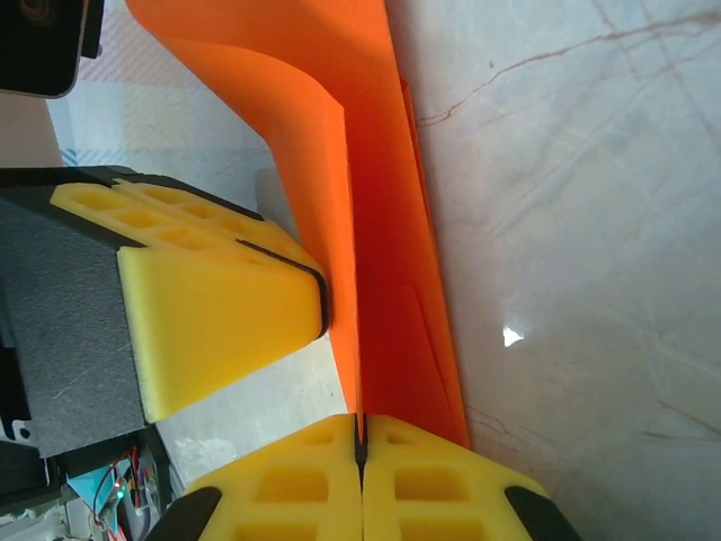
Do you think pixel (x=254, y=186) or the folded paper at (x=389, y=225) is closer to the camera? The folded paper at (x=389, y=225)
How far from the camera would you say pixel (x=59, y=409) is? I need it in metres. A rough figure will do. ~0.09 m
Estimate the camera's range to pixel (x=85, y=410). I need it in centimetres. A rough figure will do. ~9 cm
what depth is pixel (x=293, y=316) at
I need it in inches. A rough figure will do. ~4 in
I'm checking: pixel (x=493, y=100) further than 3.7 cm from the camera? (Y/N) Y
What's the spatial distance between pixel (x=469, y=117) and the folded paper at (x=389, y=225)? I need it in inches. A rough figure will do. ~1 in
